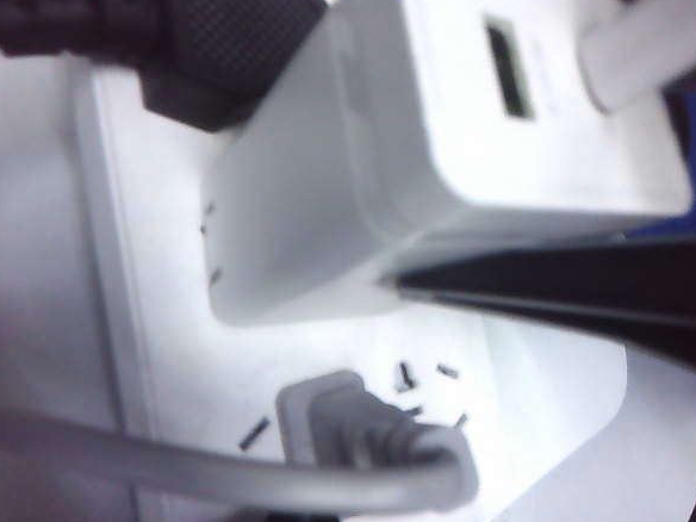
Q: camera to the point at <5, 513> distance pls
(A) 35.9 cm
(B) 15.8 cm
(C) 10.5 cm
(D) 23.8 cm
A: (C) 10.5 cm
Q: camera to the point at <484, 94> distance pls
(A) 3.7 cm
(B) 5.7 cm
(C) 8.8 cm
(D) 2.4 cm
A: (B) 5.7 cm
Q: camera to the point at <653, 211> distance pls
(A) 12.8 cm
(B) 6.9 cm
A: (B) 6.9 cm
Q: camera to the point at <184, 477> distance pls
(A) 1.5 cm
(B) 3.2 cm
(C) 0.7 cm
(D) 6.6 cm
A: (D) 6.6 cm
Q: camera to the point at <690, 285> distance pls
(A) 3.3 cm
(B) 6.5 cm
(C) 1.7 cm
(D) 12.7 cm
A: (B) 6.5 cm
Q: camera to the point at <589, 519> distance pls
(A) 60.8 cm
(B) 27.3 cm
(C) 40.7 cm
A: (B) 27.3 cm
